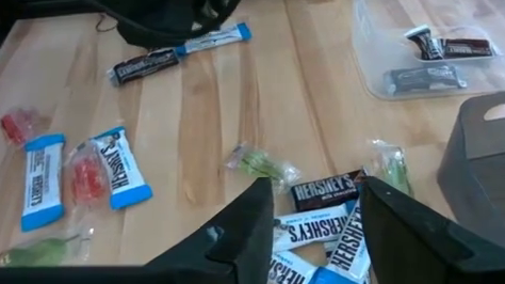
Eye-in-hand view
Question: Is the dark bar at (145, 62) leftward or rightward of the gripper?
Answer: left

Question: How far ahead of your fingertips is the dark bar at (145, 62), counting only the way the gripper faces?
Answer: 0.31 meters

